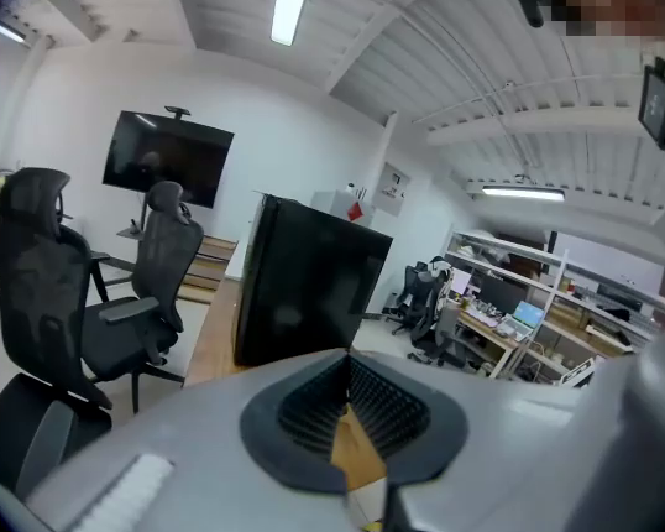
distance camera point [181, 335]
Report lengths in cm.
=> It's roughly 125.4cm from the lens.
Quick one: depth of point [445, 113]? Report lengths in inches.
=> Maybe 62.9in.
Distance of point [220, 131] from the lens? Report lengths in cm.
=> About 126.1cm.
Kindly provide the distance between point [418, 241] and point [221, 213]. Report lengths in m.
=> Roughly 2.701m in a straight line.
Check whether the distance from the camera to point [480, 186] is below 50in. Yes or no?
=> No
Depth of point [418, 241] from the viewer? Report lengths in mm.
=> 2739mm or so.
